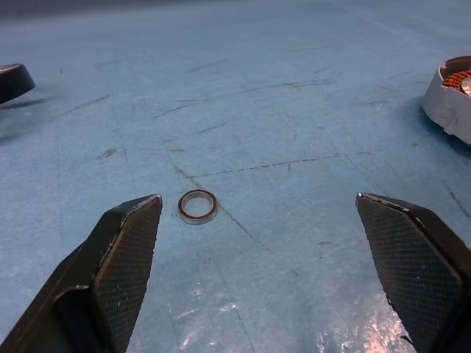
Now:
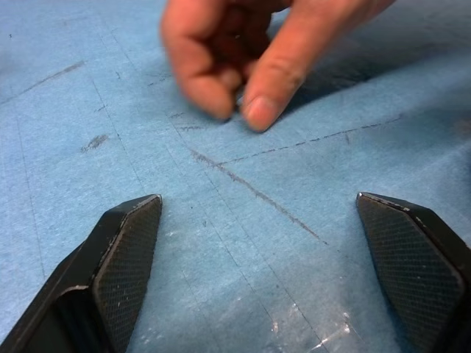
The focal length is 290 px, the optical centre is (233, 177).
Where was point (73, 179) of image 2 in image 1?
[89, 177]
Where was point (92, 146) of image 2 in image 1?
[105, 156]
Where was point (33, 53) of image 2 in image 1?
[75, 86]
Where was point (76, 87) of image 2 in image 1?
[102, 113]
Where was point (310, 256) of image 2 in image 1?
[238, 242]
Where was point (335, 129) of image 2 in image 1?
[282, 160]
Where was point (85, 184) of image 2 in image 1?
[96, 181]
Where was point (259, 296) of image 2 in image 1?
[196, 262]
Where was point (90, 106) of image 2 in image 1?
[109, 128]
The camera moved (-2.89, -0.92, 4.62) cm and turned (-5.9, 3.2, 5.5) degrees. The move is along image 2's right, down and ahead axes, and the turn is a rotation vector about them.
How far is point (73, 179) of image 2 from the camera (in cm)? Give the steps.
In image 1: (89, 177)
Lens distortion: small
With the camera's turn undone = (89, 177) rotated by (5.9, -3.2, -5.5) degrees = (67, 162)
Parallax in y = 162 - 179 = -17 px
Pixels from centre = 162 - 177 = -15 px
Depth = (focal length * move down - pixels from centre * move ahead) / parallax = (290 * (-0.92) - (-15) * 4.62) / (-17) = (-266.8 - (-69.3)) / (-17) = -197.5 / (-17) = 11.6 cm
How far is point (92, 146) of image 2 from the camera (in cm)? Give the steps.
In image 1: (105, 156)
Lens distortion: small
With the camera's turn undone = (105, 156) rotated by (5.9, -3.2, -5.5) degrees = (81, 138)
Parallax in x = 81 - 92 = -11 px
Pixels from centre = 81 - 233 = -152 px
Depth = (focal length * move right - pixels from centre * move ahead) / parallax = (290 * (-2.89) - (-152) * 4.62) / (-11) = (-838.1 - (-702.24)) / (-11) = -135.86 / (-11) = 12.4 cm
